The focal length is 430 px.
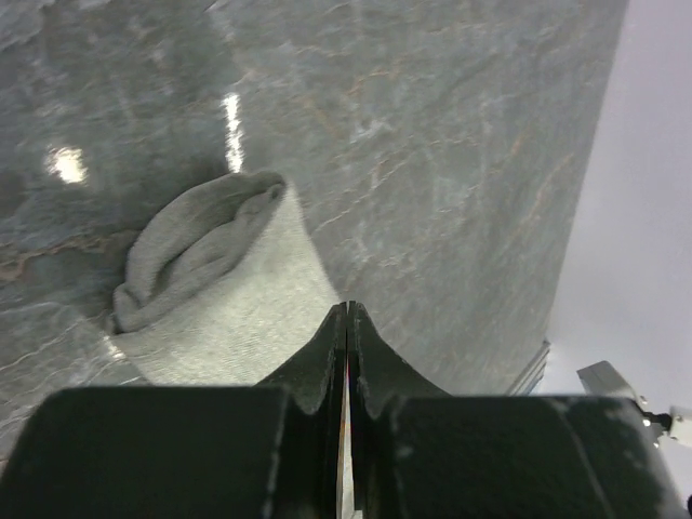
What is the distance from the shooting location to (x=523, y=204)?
42.9 centimetres

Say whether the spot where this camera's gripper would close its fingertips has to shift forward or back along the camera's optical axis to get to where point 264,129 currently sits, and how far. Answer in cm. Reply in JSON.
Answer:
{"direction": "forward", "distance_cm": 2.2}

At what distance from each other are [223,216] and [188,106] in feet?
0.141

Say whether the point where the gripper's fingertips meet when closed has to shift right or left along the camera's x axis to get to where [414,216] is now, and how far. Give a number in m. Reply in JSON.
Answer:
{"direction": "right", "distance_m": 0.043}

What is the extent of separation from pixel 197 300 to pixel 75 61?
7.6 centimetres

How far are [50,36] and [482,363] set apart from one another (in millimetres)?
478

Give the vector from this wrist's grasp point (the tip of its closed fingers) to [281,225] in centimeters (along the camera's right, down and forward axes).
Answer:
(-2.4, -3.1, 0.4)

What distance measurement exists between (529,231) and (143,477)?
48.8 cm

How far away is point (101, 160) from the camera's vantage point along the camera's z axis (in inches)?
5.11

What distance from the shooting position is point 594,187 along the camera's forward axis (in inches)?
23.67

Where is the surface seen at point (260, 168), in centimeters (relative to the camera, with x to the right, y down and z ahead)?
(-3.8, -3.8, 17.5)

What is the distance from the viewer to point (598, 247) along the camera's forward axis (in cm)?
62.6

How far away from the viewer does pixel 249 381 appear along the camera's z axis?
0.570 feet

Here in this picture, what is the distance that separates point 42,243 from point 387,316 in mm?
207

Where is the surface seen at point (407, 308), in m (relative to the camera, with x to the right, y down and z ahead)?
(0.040, 0.035, 0.309)

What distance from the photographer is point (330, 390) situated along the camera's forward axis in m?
0.079

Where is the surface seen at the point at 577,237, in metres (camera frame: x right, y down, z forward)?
(0.342, -0.036, 0.639)

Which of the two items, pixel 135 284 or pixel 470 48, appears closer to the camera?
pixel 135 284

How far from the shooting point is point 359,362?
94mm

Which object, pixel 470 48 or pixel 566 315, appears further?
pixel 566 315

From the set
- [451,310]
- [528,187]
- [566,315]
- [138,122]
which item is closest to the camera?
[138,122]

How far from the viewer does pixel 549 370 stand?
758mm

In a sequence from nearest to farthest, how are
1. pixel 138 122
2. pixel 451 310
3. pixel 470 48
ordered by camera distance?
pixel 138 122 < pixel 470 48 < pixel 451 310

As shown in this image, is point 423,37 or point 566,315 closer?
point 423,37

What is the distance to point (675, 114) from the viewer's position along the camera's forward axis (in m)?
0.519

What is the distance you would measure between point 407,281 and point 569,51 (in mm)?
287

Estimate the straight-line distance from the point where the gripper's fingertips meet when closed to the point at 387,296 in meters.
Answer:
0.136
